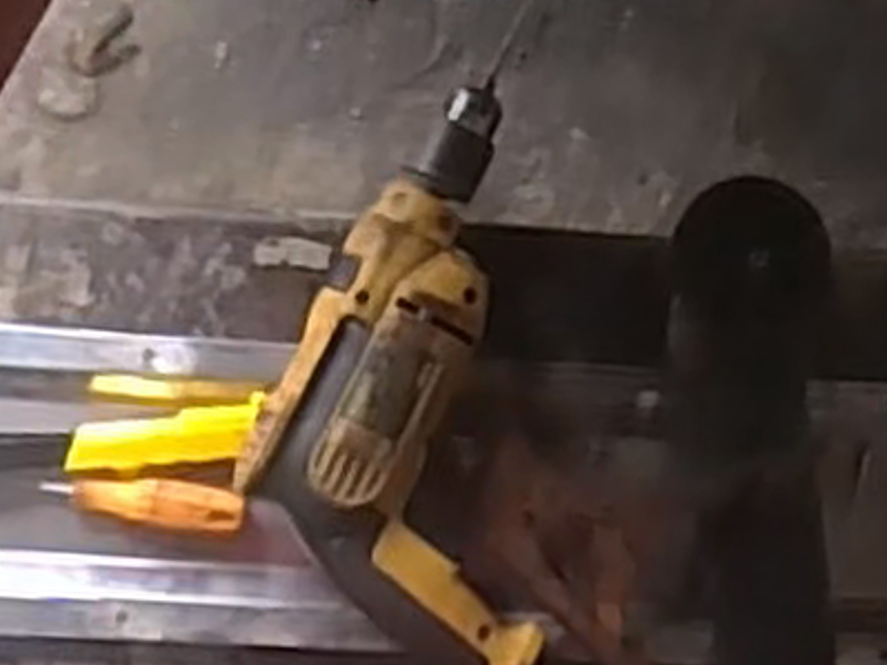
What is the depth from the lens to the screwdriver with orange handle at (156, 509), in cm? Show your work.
Edges: (42, 488), (246, 508)
Real size across the view ≈ 10.4 cm
Size in the image = √((246 − 42)² + (508 − 488)²) = 205 px
Focal length ≈ 1640 px
Depth = focal length × real size / size in the image = 1640 × 10.4 / 205 = 83.2 cm
